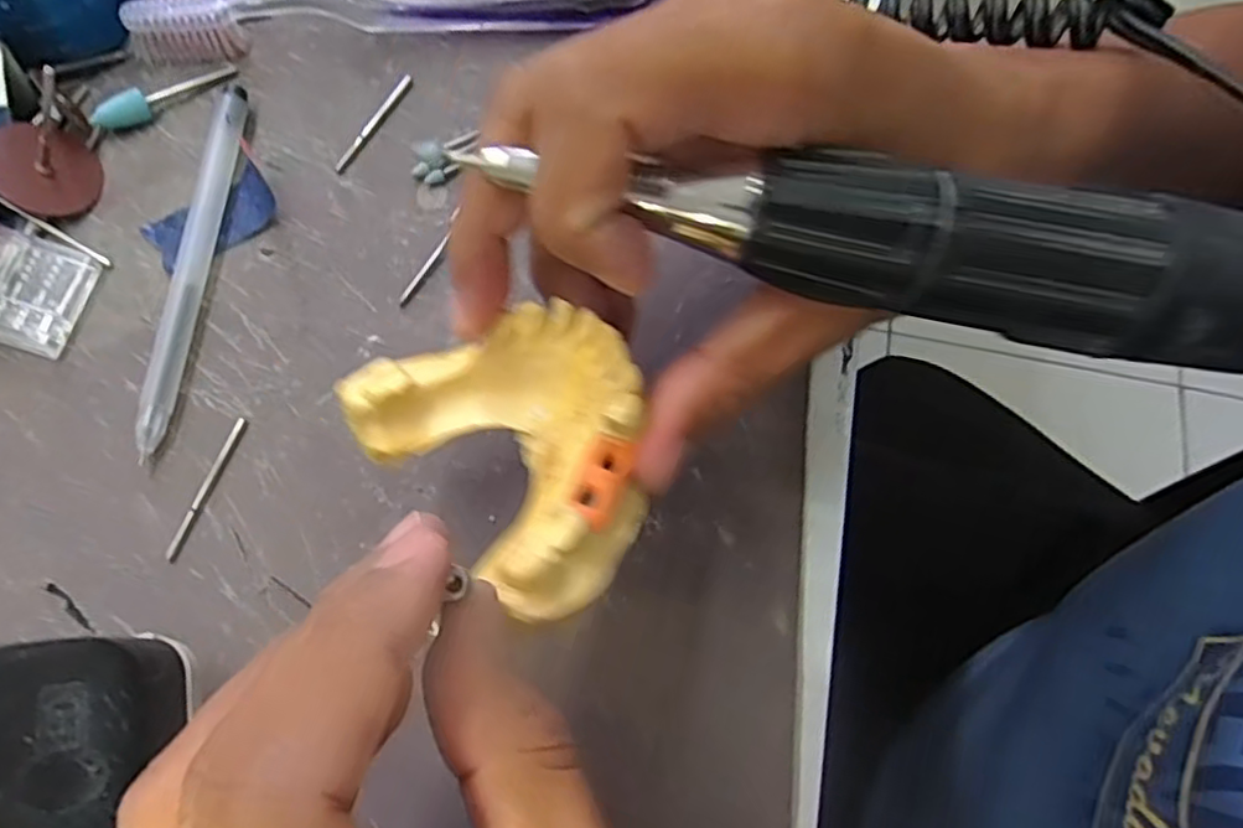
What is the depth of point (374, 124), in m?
0.25
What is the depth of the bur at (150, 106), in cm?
25.4
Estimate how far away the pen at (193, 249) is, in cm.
23.5
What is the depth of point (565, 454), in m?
0.15
